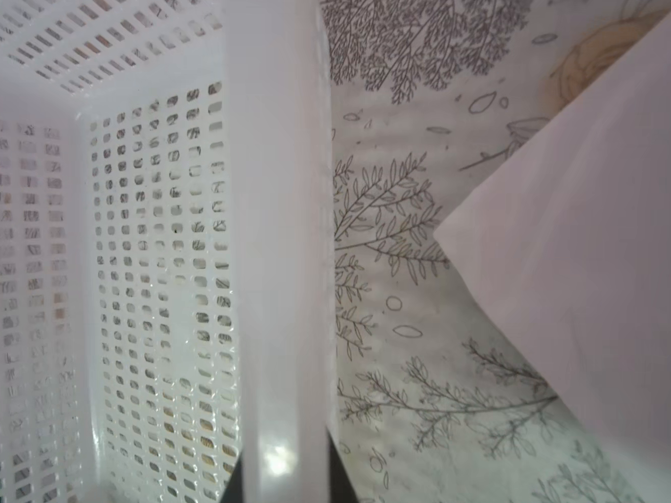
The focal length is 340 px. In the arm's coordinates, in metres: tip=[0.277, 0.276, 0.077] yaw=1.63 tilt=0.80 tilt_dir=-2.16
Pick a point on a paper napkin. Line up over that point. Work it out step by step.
Paper napkin: pixel (624, 265)
Where the gripper would land: (379, 373)
Gap right in the image ≈ 0.073 m
Gap up in the image ≈ 0.045 m
Image right, in the arm's axes = (cos(yaw), sin(yaw)) = (cos(1.63), sin(1.63)) = (-0.059, 0.998)
Image up, in the arm's axes = (-sin(yaw), cos(yaw)) = (-0.998, -0.059)
Move = gap right × image right + gap up × image up = 0.073 × (-0.059, 0.998) + 0.045 × (-0.998, -0.059) = (-0.049, 0.070) m
Target = tip + move = (0.277, 0.276) + (-0.049, 0.070) = (0.228, 0.346) m
Length of the move = √((-0.049)² + 0.070²) = 0.085 m
Lined up before moving (within 0.02 m)? 0.085 ≥ 0.02, so no
